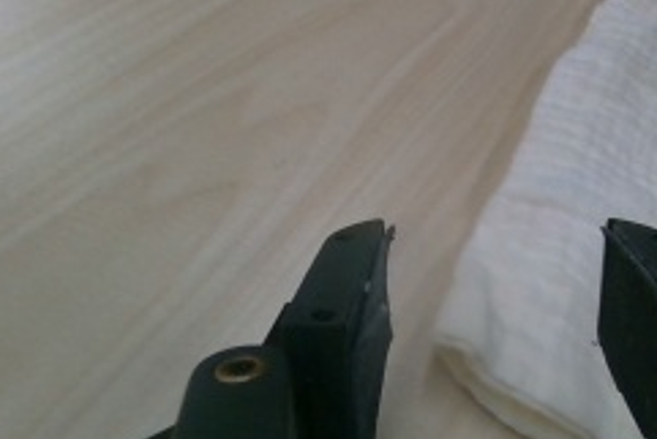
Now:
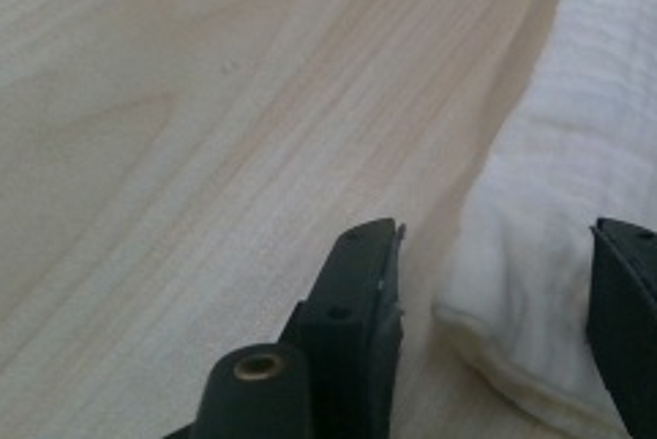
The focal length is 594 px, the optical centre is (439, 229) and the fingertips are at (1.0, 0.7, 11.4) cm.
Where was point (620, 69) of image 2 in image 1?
[578, 158]
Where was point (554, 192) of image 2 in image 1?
[526, 251]
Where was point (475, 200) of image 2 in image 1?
[465, 259]
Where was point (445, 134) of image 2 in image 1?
[443, 216]
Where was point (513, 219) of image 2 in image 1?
[494, 270]
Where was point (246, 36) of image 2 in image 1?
[293, 139]
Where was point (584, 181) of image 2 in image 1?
[549, 243]
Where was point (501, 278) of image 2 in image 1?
[484, 310]
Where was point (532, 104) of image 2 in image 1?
[510, 186]
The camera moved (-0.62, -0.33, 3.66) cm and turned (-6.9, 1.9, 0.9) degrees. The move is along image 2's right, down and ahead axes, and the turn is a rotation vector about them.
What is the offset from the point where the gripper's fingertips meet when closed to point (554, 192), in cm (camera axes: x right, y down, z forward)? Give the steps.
Same point in image 1: (526, 251)
Lens distortion: small
Corrected for the turn = (526, 251) rotated by (6.9, -1.9, -0.9) degrees = (506, 178)
Parallax in x = 506 - 554 = -48 px
Pixels from centre = 506 - 439 = 67 px
Depth = (focal length × move right - pixels from centre × move ahead) / parallax = (594 × (-0.62) - 67 × 3.66) / (-48) = (-368.28 - 245.22) / (-48) = -613.5 / (-48) = 12.8 cm
Right of the camera = (x - centre x) × depth / focal length = (554 - 439) × 12.8 / 594 = 2.5 cm
Down from the camera = (y - centre y) × depth / focal length = (192 - 229) × 12.8 / 594 = -0.8 cm
From the fingertips = (right, down, depth) - fingertips = (2.5, -0.8, 12.8) - (1.0, 0.7, 11.4) = (1.5, -1.5, 1.4) cm
Would closing now pinch that exact spot? no
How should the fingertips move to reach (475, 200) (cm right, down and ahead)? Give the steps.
Same point in image 1: (465, 259)
Lens distortion: small
Corrected for the turn = (465, 259) rotated by (6.9, -1.9, -0.9) degrees = (445, 187)
Parallax in x = 445 - 475 = -30 px
Pixels from centre = 445 - 439 = 6 px
Depth = (focal length × move right - pixels from centre × move ahead) / parallax = (594 × (-0.62) - 6 × 3.66) / (-30) = (-368.28 - 21.96) / (-30) = -390.24 / (-30) = 13.0 cm
Right of the camera = (x - centre x) × depth / focal length = (475 - 439) × 13.0 / 594 = 0.8 cm
Down from the camera = (y - centre y) × depth / focal length = (200 - 229) × 13.0 / 594 = -0.6 cm
From the fingertips = (right, down, depth) - fingertips = (0.8, -0.6, 13.0) - (1.0, 0.7, 11.4) = (-0.2, -1.3, 1.6) cm
Would closing now pinch that exact spot? no
